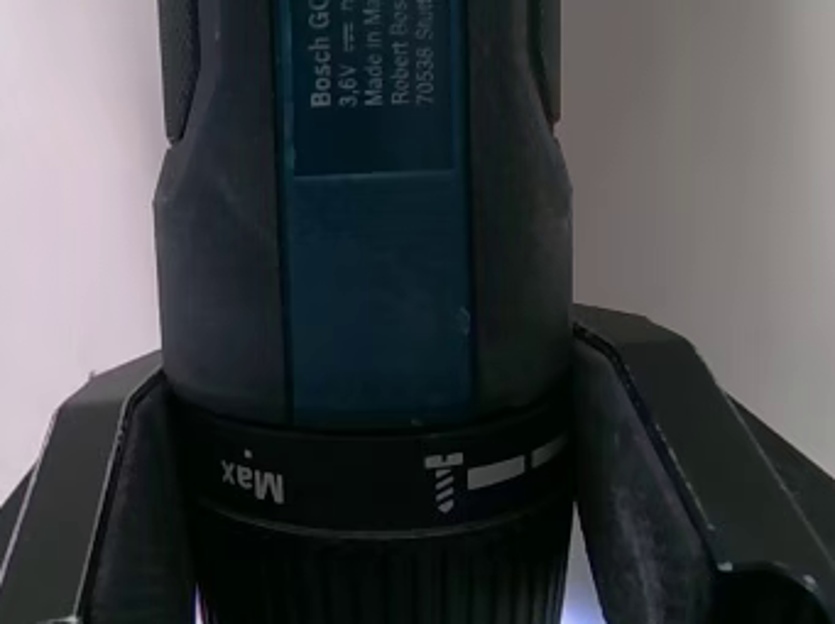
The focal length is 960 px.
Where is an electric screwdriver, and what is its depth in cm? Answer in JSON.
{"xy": [361, 206], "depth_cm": 7.4}
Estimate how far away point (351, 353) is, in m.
0.076
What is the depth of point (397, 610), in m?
0.082
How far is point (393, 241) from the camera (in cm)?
7.4
